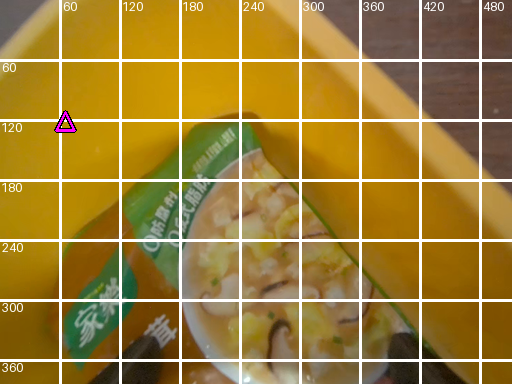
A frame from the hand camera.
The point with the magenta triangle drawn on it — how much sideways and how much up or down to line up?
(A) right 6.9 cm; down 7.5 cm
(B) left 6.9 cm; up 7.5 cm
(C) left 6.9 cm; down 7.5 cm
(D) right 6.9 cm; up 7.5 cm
(B)
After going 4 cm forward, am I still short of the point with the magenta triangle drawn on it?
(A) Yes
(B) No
(B)
